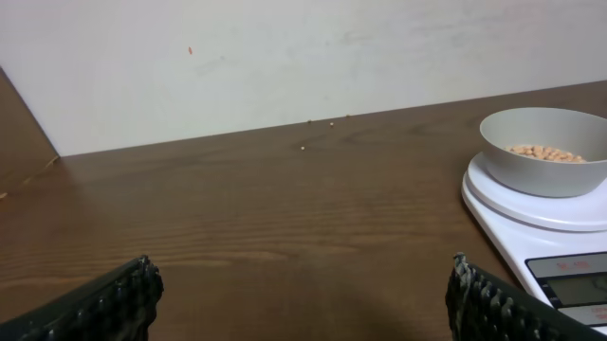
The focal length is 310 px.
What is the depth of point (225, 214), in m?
0.399
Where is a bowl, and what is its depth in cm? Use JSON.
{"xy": [570, 131], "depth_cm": 32.2}
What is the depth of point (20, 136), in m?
0.579
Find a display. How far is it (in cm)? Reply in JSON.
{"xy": [579, 290], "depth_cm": 22.6}
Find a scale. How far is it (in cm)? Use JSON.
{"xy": [546, 231], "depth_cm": 26.8}
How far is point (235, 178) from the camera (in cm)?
47.0
